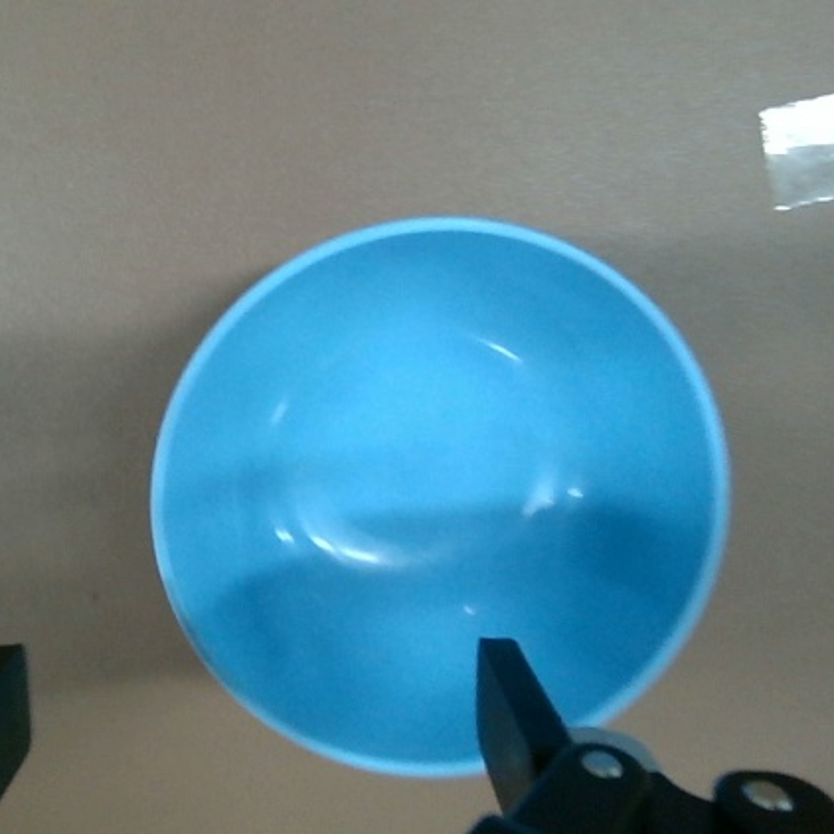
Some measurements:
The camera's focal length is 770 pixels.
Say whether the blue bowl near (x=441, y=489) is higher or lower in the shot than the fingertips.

The blue bowl near (x=441, y=489) is higher in the shot.

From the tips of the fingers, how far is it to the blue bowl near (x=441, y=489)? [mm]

It measures 91 millimeters.

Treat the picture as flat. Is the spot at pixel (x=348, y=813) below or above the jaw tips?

In the picture, the spot at pixel (x=348, y=813) is below the jaw tips.

